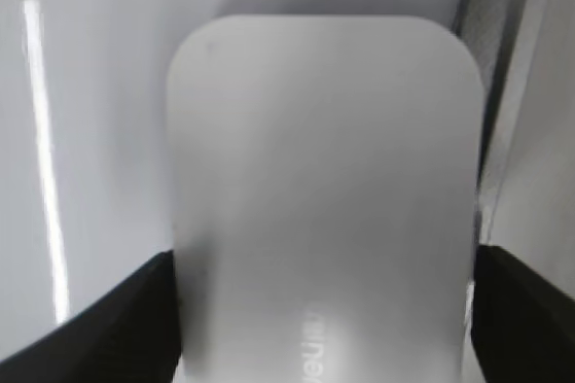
Say the depth of the eraser. Use centimetres. Leave out the unit.
10.0
how to center the jaws on the eraser? left or right, up or down, how much
Use centimetres. Leave out the unit. Positive means right and up.
-0.1, +2.5
